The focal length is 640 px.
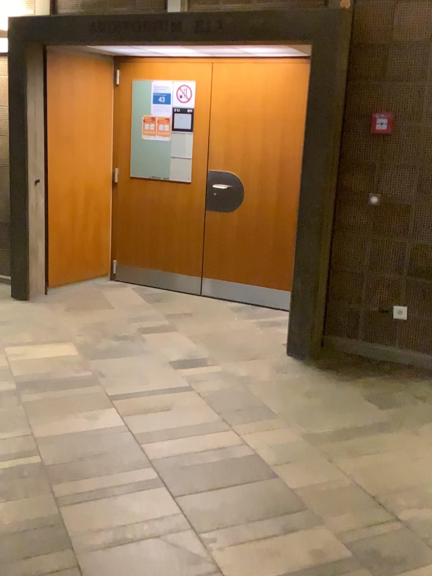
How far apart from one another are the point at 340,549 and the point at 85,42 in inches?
152

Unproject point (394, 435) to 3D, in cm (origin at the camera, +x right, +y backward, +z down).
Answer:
(91, -332, 75)

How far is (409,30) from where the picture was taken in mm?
3947

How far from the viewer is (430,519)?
8.66 ft

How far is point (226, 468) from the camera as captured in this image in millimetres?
2910

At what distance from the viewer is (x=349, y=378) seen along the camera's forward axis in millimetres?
4069

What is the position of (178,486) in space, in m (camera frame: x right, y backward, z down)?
(-0.16, -2.74, 0.84)

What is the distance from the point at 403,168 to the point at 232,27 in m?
1.46

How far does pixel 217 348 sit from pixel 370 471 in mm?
1713

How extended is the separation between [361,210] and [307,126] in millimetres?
713

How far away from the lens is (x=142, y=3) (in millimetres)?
4681

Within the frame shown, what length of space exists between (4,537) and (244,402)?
159 cm

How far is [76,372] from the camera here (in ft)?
12.7

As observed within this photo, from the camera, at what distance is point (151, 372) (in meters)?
3.97

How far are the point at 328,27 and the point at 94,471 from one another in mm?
2927

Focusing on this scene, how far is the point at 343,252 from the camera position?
445cm

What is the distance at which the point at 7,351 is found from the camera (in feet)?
13.5

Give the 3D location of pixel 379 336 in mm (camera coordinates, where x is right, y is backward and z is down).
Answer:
(1135, -4466, 334)
